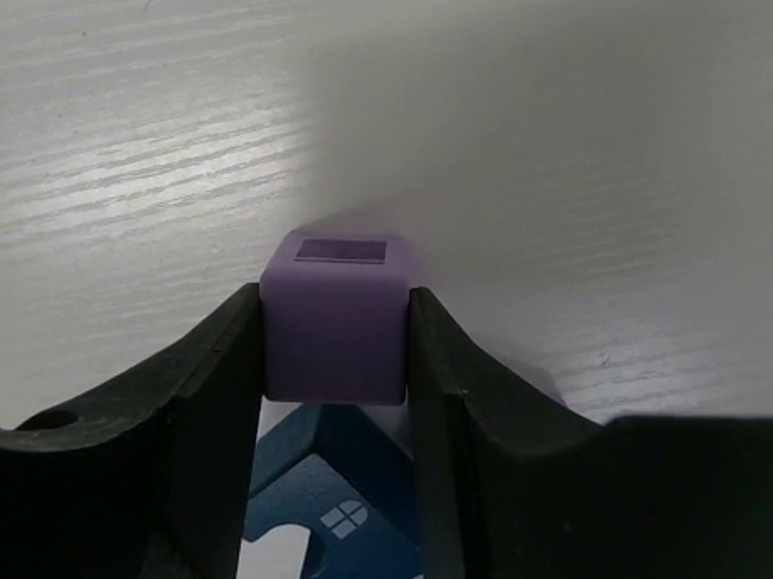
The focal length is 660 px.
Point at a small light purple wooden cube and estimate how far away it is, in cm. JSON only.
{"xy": [334, 288], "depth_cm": 13.2}
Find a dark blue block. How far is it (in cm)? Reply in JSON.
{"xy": [330, 473], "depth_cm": 14.2}
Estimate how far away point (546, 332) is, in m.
0.16
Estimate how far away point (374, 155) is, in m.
0.15
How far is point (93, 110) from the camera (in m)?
0.16
